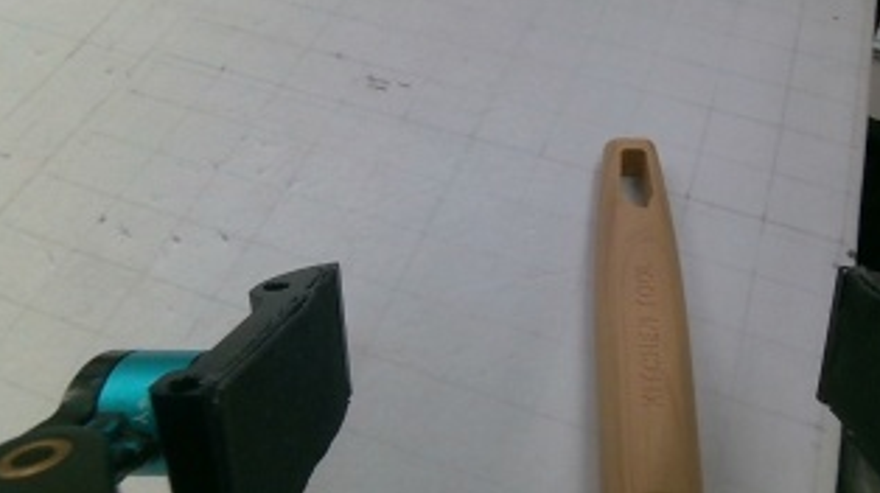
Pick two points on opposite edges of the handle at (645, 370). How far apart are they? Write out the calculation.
Real size ≈ 2.2 cm
Edge pixels: (597, 374), (689, 368)
Size in the image = √((689 − 597)² + (374 − 368)²) = 92 px
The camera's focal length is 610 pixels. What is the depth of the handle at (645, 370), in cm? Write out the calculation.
Depth = focal length × real size ÷ size in the image = 610 × 2.2 ÷ 92 = 14.6 cm
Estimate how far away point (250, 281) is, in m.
0.175
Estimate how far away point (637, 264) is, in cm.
16.0
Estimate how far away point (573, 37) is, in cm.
22.4
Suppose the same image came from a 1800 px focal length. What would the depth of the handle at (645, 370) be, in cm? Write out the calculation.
Depth = focal length × real size ÷ size in the image = 1800 × 2.2 ÷ 92 = 43.0 cm
